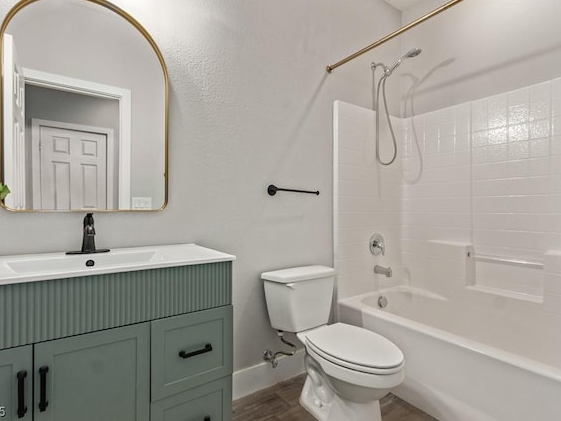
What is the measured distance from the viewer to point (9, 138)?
120cm

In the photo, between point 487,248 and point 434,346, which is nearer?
point 434,346

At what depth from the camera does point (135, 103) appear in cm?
149

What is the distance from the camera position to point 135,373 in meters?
1.08

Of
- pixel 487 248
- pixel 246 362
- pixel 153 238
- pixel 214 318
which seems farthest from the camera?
pixel 487 248

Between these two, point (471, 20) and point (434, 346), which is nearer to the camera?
point (434, 346)

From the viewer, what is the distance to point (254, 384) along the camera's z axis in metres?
1.85

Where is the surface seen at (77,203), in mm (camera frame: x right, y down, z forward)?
(-898, -31, 1352)

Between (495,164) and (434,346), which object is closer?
(434,346)

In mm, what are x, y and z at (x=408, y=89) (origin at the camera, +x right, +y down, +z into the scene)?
(1080, -1027, 2705)

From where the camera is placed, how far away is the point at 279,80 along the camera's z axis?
1.98m

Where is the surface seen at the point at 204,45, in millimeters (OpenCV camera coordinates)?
(-413, -890, 1679)

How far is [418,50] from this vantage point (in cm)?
214

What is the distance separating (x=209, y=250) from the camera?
146cm

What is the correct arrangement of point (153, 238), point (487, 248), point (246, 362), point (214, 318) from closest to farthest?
point (214, 318)
point (153, 238)
point (246, 362)
point (487, 248)

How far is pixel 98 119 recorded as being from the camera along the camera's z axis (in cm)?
141

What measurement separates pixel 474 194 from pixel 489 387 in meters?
1.29

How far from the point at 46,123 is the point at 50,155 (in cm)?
13

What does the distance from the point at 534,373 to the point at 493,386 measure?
0.19 m

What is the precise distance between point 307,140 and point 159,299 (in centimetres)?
140

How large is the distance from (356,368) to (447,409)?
686 millimetres

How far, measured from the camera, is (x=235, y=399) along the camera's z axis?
177 centimetres

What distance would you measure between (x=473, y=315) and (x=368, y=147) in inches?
53.8
